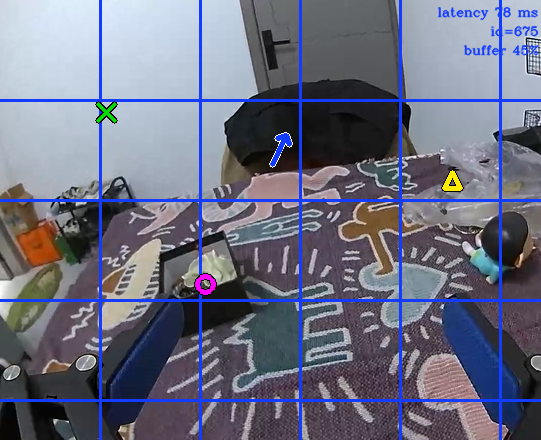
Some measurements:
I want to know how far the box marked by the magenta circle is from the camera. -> Approximately 0.364m.
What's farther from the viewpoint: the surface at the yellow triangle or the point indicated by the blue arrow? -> The point indicated by the blue arrow lies farther out.
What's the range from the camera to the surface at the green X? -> The depth is 1.726m.
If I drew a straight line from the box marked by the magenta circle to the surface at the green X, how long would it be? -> I'd say 1.851m.
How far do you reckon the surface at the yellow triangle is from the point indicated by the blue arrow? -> That's roughly 0.455m.
